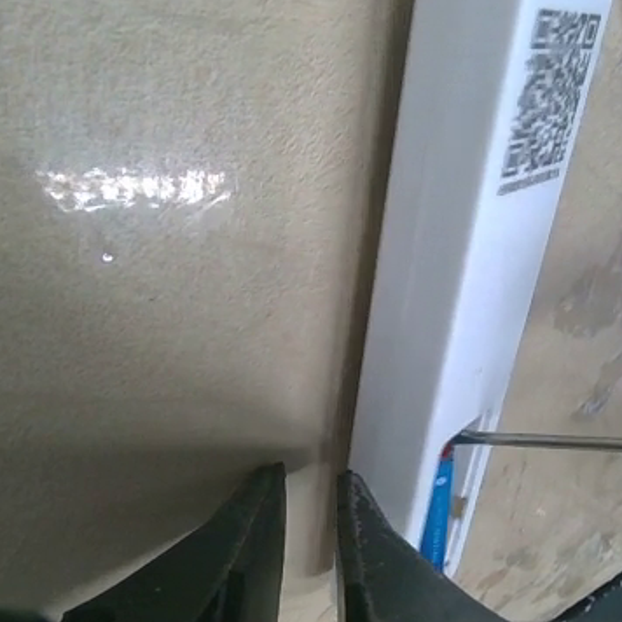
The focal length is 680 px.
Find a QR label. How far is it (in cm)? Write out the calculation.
Position in the image: (563, 41)
Endpoints: (530, 185), (569, 12)
Apparent size = sqrt((569 - 530)**2 + (185 - 12)**2) = 177 px
Physical size ~ 2.8 cm
Distance from the camera = focal length * physical size / apparent size = 680 * 2.8 / 177 = 10.8 cm
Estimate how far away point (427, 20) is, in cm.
10.6
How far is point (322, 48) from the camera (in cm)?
10.8
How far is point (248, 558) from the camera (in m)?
0.094
